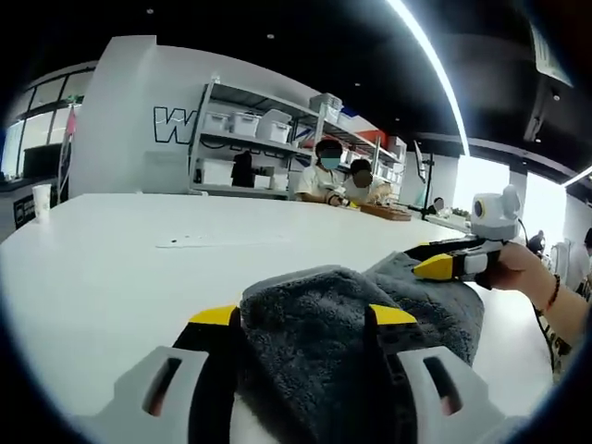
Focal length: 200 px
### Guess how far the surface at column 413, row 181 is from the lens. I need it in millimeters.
~4915mm.

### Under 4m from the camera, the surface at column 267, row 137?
Yep.

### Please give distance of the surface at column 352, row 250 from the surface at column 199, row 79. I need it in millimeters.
~2821mm.

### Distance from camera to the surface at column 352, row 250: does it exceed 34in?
Nope.

